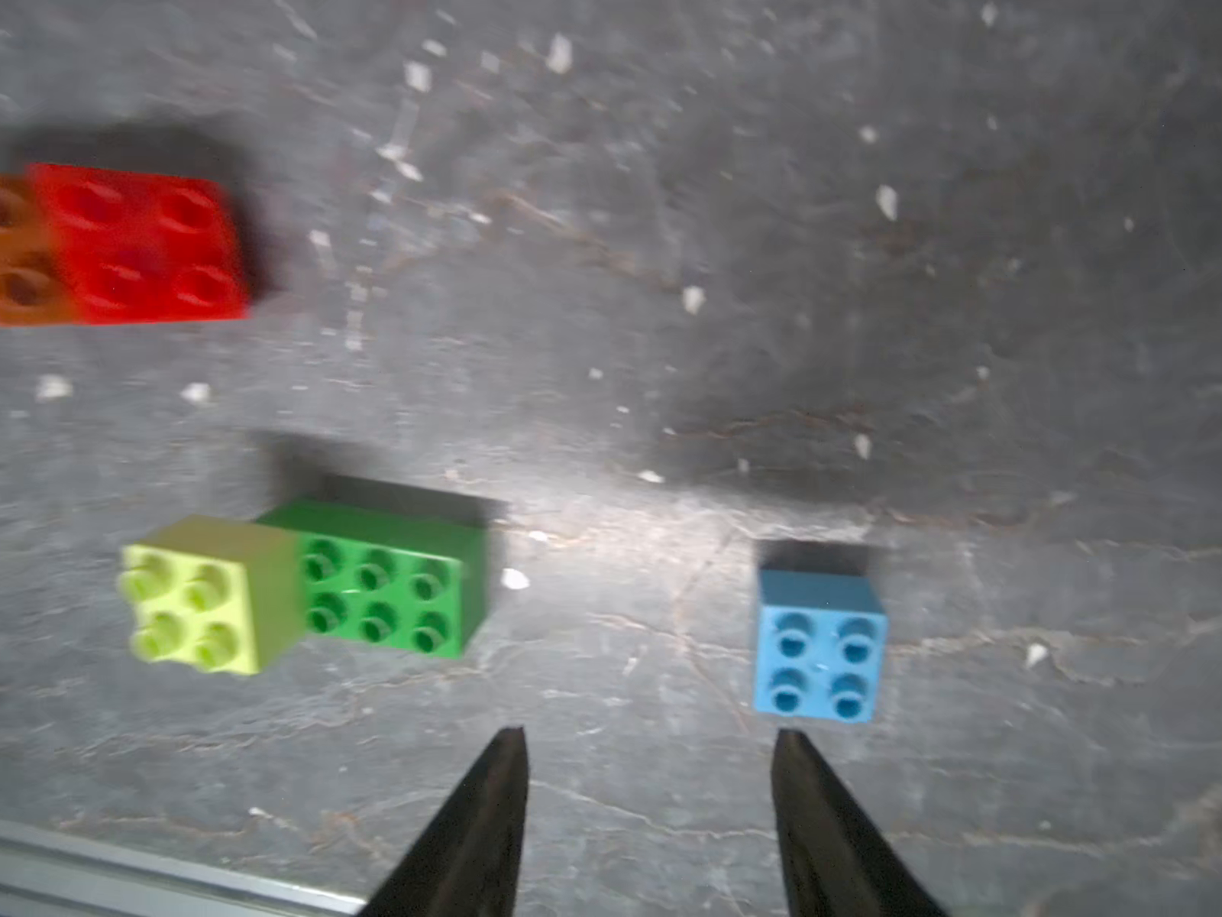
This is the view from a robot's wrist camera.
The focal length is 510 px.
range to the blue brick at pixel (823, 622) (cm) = 13.5
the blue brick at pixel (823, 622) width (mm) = 31
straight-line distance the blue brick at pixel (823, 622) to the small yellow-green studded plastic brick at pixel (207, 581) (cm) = 15.9
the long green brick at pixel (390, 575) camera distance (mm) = 146
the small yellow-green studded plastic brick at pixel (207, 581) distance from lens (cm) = 13.2
